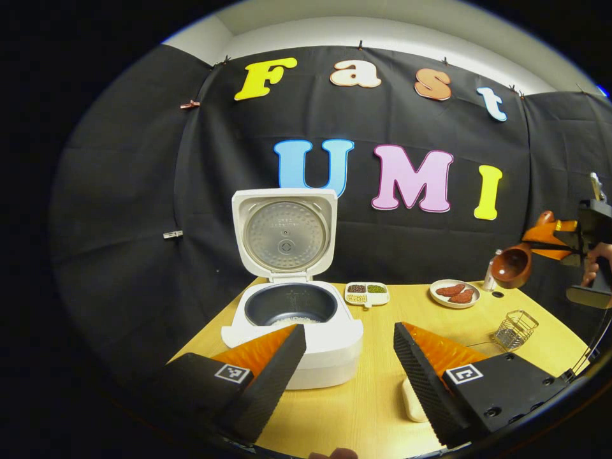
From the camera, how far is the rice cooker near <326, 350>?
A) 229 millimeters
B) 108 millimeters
A

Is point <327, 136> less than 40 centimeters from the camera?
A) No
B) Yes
A

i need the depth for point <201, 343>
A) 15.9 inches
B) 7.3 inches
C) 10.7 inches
A

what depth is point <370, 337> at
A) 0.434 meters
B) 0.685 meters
A

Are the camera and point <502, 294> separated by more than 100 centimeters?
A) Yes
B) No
B

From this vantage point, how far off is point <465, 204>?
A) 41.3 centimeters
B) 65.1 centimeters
B

